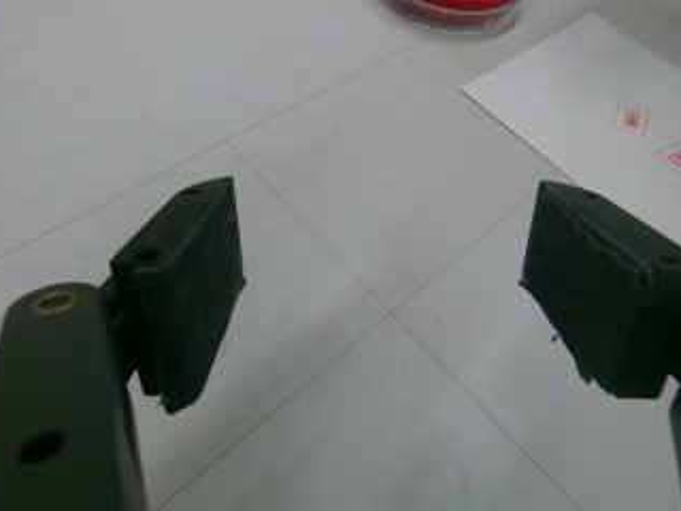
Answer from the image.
Operator: If I'm looking through this camera, how far away is the spot at pixel [354, 446]? Use millimeters.
Robot: 127mm
Operator: Of the two, the spot at pixel [322, 352] and the spot at pixel [562, 322], which one is farther back?
Robot: the spot at pixel [322, 352]
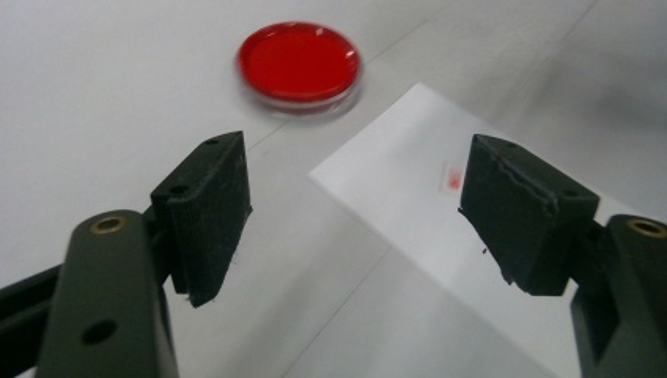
Operator: If I'm looking through this camera, how far away is the spot at pixel [401, 145]? Use millimeters.
Robot: 198mm
Operator: Of the two, the spot at pixel [444, 361] and the spot at pixel [329, 164], which one is farther back?
Robot: the spot at pixel [329, 164]
